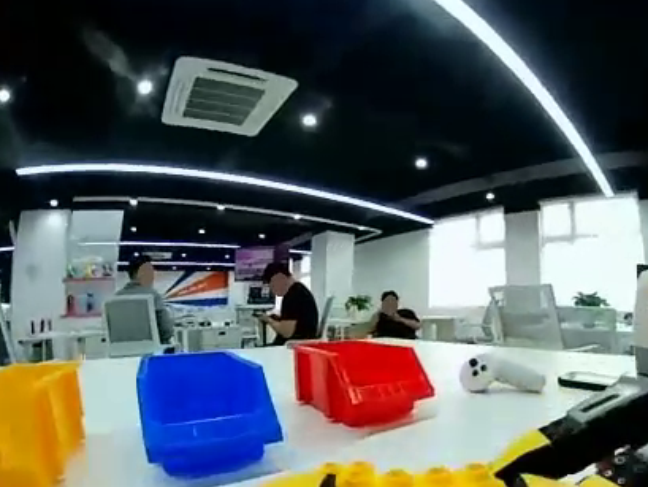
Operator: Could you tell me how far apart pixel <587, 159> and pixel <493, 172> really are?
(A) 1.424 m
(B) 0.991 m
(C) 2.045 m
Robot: (A)
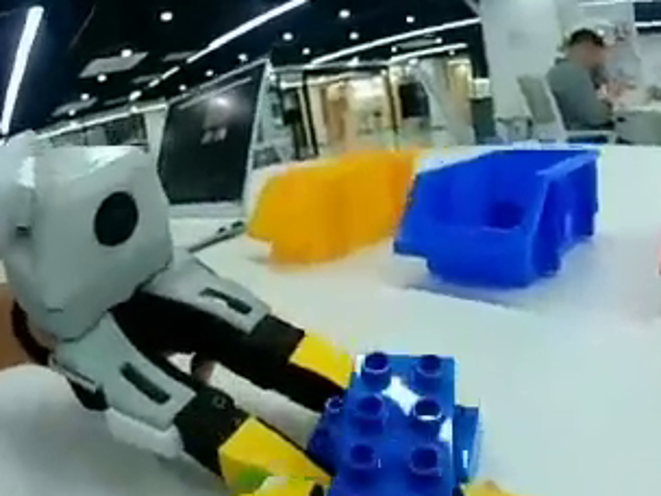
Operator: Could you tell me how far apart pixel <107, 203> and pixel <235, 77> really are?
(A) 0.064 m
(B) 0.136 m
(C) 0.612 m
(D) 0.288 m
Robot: (C)
